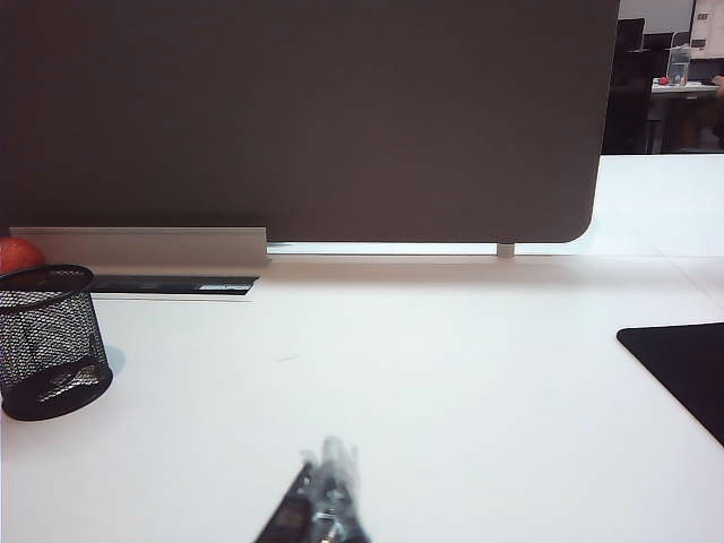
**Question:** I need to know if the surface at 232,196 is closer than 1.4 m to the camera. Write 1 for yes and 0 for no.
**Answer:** 1

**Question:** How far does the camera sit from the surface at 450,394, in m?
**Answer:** 0.420

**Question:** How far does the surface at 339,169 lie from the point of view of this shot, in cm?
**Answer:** 66.8

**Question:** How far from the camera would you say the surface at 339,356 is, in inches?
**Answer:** 18.9

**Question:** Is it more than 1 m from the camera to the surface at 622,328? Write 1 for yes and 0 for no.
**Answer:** 0

